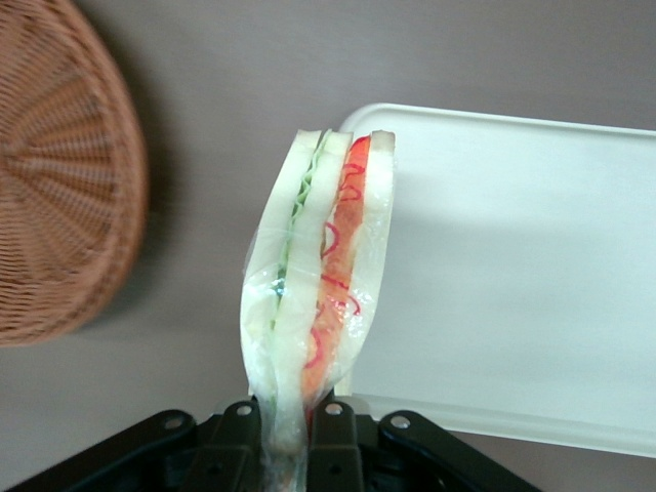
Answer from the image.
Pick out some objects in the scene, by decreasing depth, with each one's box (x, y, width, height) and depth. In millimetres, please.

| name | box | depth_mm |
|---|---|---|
| white tray | [341, 105, 315, 351] | 324 |
| brown wicker basket | [0, 0, 147, 345] | 315 |

